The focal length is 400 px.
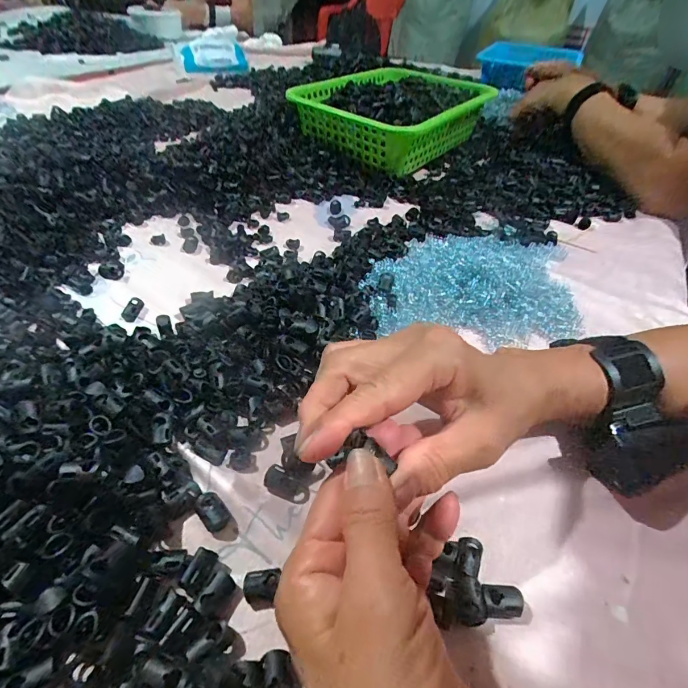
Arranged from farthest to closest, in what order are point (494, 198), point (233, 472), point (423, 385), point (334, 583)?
point (494, 198), point (233, 472), point (423, 385), point (334, 583)

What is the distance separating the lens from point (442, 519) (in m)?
0.195

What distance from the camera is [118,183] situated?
0.470m

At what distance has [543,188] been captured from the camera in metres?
0.534

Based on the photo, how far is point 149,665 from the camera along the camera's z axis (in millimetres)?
170

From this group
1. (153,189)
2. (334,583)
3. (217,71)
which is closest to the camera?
(334,583)

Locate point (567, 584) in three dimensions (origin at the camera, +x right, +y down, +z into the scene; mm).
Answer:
(120, 129, 217)

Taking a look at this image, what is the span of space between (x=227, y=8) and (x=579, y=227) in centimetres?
138.6

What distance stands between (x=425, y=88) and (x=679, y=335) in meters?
0.468

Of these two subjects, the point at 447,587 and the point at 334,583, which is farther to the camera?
the point at 447,587

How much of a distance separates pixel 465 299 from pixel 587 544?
20.7 cm

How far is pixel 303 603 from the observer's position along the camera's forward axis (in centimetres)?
14.9

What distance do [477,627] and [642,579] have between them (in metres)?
0.100

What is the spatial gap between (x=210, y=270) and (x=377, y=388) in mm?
279

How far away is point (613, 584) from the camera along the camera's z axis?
0.217 meters

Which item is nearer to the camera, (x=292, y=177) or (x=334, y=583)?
(x=334, y=583)

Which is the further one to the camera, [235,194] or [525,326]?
[235,194]

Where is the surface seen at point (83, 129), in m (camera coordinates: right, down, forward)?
(-0.379, -0.312, 0.588)

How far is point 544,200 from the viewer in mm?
517

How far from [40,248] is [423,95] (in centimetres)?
50.4

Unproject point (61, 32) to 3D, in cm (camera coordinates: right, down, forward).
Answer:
(-69.6, -76.7, 99.6)

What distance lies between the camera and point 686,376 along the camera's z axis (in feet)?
0.854

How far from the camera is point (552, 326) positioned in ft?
1.187
